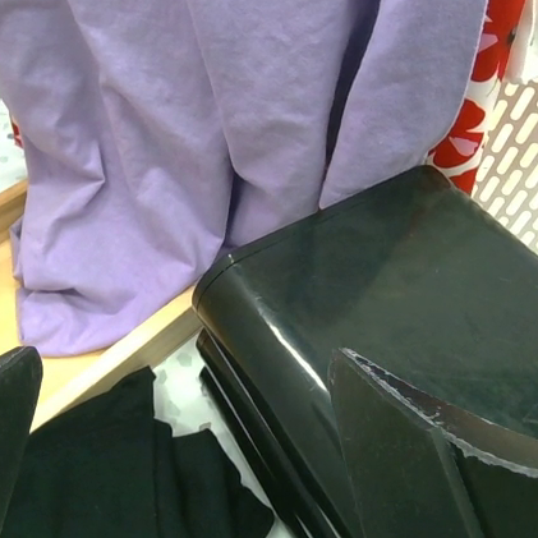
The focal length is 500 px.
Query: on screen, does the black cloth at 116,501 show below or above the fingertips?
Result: below
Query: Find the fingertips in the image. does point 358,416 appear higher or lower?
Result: lower
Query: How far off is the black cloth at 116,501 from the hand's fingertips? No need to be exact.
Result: 21 cm
